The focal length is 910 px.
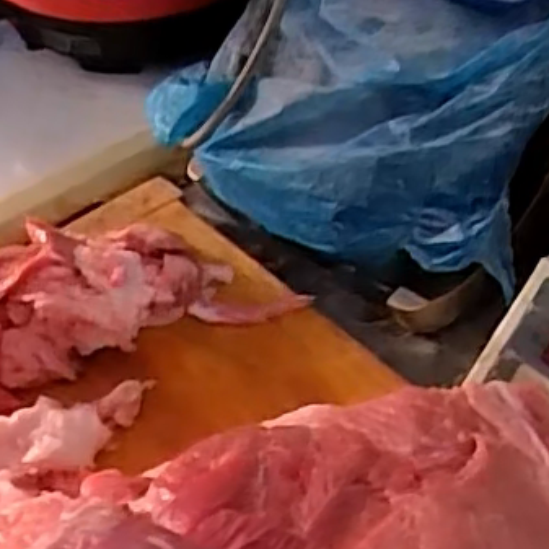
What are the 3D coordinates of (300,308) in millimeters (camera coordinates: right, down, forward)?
(15, 20, 535)

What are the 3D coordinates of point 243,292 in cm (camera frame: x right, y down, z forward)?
(-1.8, 1.0, 54.3)

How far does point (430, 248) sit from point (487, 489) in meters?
0.163

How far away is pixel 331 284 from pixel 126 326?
5.88 inches

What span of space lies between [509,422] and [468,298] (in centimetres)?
14.0

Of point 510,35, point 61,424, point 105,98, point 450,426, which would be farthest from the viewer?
point 105,98

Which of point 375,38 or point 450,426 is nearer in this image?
point 450,426

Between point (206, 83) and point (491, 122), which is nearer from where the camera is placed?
point (491, 122)

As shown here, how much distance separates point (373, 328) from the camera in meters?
0.578

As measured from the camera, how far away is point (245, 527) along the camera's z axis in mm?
353

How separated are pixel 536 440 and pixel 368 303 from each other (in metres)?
0.170

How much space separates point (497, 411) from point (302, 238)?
168 mm

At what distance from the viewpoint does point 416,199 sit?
1.645 feet

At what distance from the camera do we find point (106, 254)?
1.673 feet

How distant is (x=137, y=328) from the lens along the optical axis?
510mm

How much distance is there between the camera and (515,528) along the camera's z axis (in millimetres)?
362

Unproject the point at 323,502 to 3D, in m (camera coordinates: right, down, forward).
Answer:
(0.020, 0.091, 0.370)

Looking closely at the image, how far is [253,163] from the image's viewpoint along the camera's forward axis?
56.0 cm

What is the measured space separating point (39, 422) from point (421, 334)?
231 millimetres

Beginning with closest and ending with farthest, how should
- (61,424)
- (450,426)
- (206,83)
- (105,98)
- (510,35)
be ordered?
1. (450,426)
2. (61,424)
3. (510,35)
4. (206,83)
5. (105,98)

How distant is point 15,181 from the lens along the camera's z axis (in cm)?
65.1

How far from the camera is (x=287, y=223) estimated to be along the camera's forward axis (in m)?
0.539

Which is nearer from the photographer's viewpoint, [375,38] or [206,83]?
[375,38]
